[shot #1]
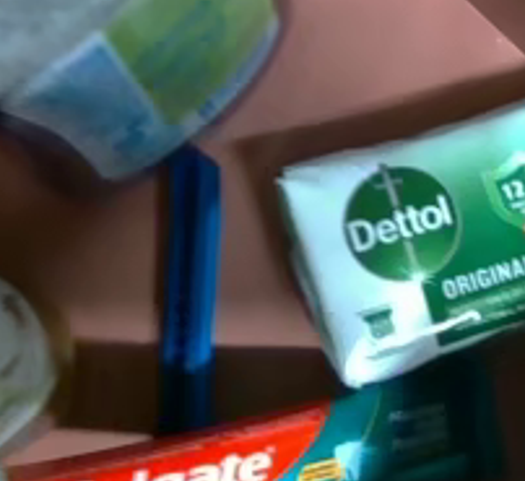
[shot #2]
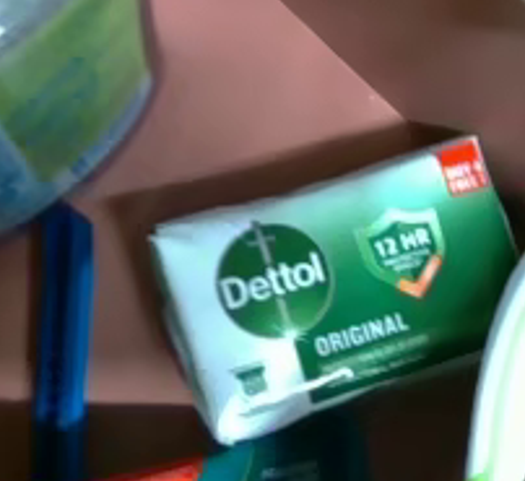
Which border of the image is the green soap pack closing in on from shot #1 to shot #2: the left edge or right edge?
left edge

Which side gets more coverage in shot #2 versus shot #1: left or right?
right

